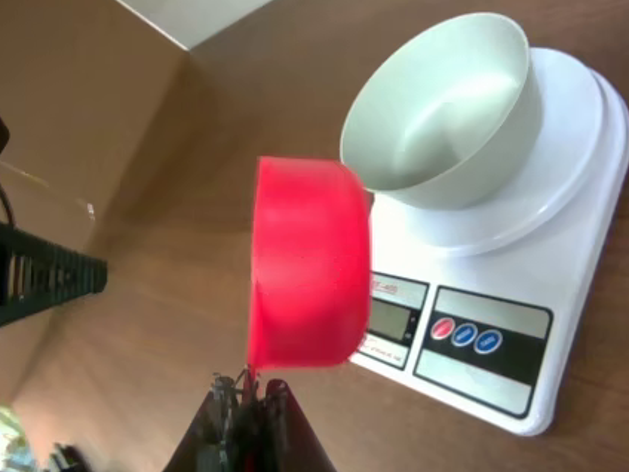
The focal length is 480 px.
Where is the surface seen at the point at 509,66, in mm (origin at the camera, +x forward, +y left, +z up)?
(287, -111, 98)

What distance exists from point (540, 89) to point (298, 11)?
1.623 ft

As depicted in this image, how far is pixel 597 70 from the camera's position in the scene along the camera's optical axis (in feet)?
1.046

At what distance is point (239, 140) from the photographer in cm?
63.6

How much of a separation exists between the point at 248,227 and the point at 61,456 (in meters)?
0.359

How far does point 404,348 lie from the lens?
0.304m

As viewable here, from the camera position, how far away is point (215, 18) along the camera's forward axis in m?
0.896

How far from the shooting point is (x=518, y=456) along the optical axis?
252mm

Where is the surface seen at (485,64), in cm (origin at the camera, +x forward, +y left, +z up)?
(30.4, -10.3, 10.5)

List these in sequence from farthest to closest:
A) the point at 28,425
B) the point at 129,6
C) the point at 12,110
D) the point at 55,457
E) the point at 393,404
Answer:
the point at 129,6, the point at 12,110, the point at 28,425, the point at 55,457, the point at 393,404

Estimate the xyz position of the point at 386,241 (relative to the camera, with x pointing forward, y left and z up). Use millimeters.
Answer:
(342, -49, -3)

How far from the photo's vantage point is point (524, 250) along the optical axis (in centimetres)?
27.1

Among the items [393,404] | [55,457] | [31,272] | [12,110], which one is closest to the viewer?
[31,272]

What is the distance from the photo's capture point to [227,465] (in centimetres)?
6.3

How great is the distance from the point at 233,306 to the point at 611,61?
356 millimetres

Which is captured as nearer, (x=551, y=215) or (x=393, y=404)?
(x=551, y=215)

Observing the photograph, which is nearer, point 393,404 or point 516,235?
point 516,235

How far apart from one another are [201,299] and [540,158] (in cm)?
37.3

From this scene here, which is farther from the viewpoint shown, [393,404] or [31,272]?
[393,404]

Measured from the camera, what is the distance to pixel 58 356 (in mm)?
763

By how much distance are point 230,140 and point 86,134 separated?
42.7 cm

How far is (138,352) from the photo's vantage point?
1.879 ft

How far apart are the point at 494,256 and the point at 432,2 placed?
30.4cm
